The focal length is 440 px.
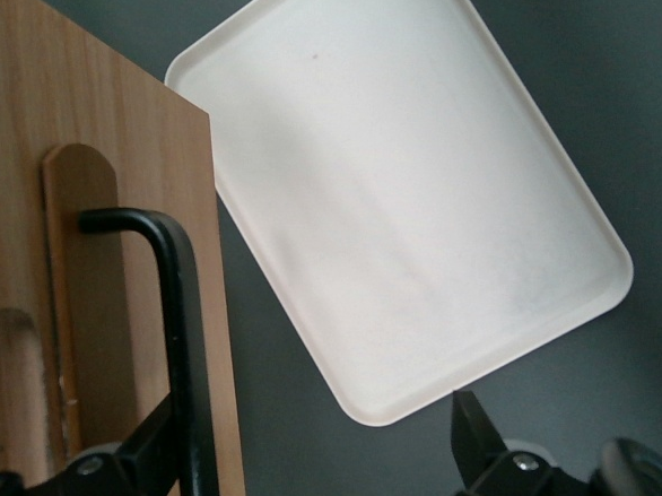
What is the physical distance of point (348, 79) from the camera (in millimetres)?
384

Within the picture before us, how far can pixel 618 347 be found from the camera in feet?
1.143

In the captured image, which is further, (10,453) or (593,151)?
(593,151)

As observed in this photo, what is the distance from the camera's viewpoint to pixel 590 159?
348 mm

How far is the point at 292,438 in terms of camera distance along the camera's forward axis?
1.334 ft

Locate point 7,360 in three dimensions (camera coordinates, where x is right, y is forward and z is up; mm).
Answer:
(-88, 121, -31)

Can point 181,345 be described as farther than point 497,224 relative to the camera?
No

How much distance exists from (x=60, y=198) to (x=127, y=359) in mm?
60

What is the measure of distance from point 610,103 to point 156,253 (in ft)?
1.218

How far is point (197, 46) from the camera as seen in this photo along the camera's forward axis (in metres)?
0.404

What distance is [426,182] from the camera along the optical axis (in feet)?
1.227

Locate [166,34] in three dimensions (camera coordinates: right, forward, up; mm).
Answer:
(-156, 416, 203)

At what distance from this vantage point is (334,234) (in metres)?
0.391

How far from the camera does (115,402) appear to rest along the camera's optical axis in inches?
5.85

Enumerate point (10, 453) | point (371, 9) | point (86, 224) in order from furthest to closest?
point (371, 9) → point (86, 224) → point (10, 453)

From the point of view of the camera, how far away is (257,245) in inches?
15.92

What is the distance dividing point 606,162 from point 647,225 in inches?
2.41

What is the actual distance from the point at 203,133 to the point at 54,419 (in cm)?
15.6

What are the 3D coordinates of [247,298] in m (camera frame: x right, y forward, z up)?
(-0.077, 0.410, -0.048)

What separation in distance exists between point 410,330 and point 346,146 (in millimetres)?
172

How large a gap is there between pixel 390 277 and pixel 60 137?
11.20 inches

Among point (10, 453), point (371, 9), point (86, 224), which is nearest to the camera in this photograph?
point (10, 453)
